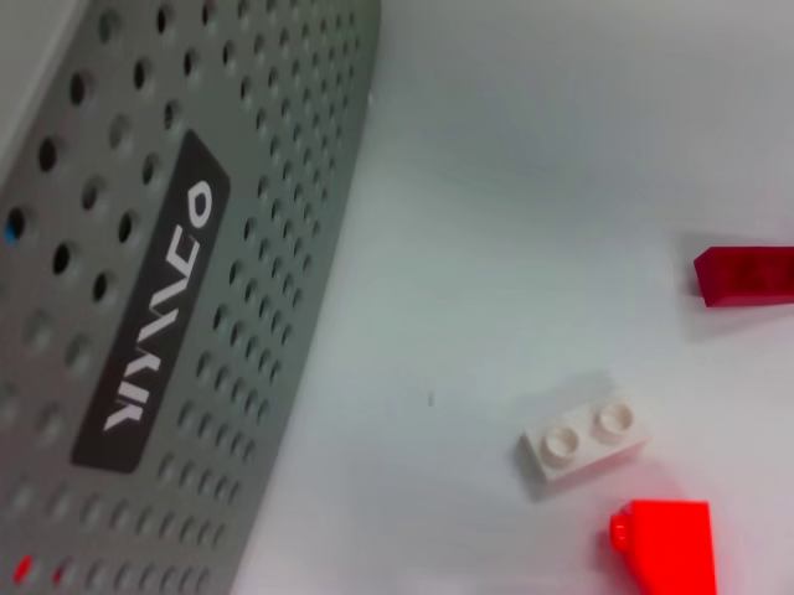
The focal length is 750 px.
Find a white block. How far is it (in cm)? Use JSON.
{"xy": [581, 435], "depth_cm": 20.4}
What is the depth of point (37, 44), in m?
0.081
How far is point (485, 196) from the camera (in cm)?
24.3
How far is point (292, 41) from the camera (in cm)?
16.8
